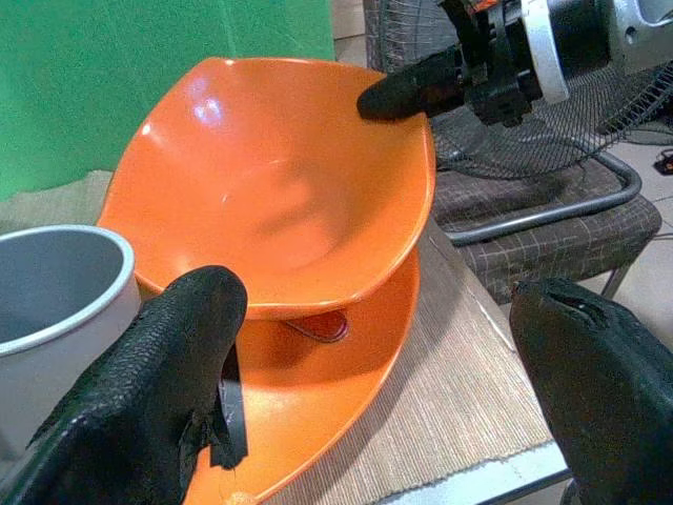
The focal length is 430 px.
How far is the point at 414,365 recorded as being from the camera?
0.734ft

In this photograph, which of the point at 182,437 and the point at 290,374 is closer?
the point at 182,437

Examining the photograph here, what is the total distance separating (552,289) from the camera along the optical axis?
0.288ft

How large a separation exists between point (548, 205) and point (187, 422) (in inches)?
28.12

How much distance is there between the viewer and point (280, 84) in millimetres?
307

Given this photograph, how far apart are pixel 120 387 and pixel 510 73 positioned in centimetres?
21.2

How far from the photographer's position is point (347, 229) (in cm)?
27.3

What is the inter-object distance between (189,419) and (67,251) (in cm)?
17.5

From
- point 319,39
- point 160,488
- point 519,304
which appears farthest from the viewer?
point 319,39

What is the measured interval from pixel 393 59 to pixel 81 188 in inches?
17.45

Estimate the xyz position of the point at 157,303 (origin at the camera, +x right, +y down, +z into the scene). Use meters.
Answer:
(-0.032, 0.009, 0.076)

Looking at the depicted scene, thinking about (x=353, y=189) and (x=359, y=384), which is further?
(x=353, y=189)

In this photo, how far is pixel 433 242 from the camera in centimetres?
28.6

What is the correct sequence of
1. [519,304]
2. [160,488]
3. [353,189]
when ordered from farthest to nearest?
[353,189] → [519,304] → [160,488]

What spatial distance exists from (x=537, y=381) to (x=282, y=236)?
0.220 metres

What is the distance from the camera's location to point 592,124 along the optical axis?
2.250ft

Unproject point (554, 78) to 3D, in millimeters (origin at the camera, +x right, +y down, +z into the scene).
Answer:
(102, -83, 202)

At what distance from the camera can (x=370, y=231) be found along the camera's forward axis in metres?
0.249

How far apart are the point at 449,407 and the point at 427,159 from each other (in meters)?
0.127

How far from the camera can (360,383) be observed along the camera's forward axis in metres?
0.211

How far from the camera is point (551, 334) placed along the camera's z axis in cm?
8.3

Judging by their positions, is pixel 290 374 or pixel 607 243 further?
pixel 607 243

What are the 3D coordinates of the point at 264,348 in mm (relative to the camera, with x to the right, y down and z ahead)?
(-42, 54, 243)
